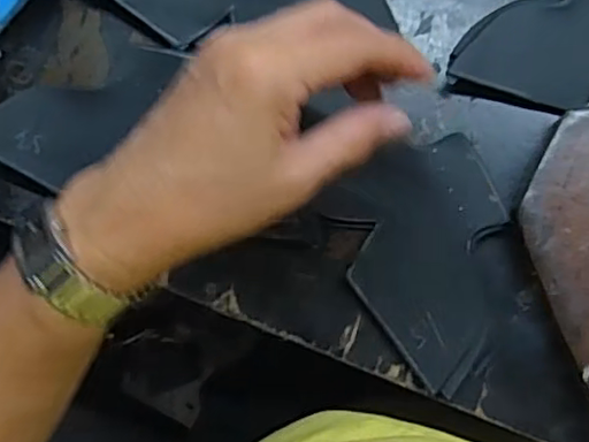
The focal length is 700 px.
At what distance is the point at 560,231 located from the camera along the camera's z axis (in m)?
0.34

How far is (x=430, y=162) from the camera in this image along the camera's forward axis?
36.3cm

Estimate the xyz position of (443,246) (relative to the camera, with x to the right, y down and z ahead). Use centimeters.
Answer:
(7.9, 1.4, 36.1)

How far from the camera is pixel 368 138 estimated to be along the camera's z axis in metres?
0.29

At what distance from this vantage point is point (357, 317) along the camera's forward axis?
37.2cm

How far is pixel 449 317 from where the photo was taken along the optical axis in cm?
35.9

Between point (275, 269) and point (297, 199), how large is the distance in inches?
4.20

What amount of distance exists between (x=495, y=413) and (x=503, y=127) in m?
0.15

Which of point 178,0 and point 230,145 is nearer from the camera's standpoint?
point 230,145

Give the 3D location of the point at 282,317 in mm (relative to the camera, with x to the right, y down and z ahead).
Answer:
(-6, 51, 376)

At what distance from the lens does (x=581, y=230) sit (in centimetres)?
34.4

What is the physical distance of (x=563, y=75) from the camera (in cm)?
36.6

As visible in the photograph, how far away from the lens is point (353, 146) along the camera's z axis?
28.9 centimetres

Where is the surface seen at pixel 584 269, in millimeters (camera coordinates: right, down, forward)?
(147, 25, 342)

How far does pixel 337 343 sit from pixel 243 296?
0.06 meters

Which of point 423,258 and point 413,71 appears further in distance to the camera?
point 423,258

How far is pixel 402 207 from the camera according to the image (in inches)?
14.39

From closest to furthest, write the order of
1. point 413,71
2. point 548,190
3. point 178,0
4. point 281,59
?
point 281,59
point 413,71
point 548,190
point 178,0

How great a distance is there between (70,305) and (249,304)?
0.380 ft

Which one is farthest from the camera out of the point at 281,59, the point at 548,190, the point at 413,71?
the point at 548,190

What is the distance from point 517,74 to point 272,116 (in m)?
0.17
